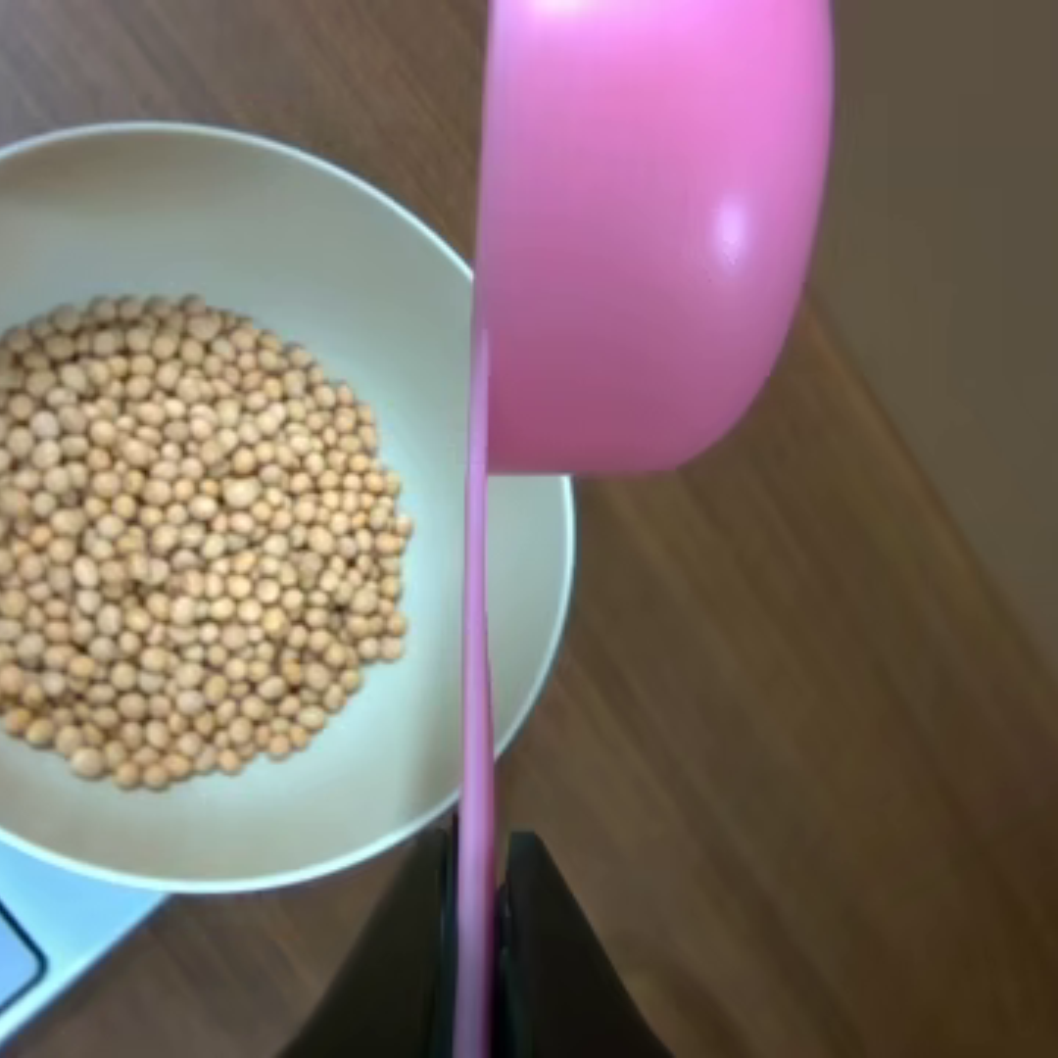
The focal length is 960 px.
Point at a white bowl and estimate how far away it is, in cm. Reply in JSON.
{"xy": [113, 207], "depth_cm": 22.6}
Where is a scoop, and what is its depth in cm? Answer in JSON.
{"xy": [659, 98], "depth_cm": 9.4}
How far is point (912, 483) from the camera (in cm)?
47.7
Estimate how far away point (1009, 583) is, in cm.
49.2
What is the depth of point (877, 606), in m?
0.445
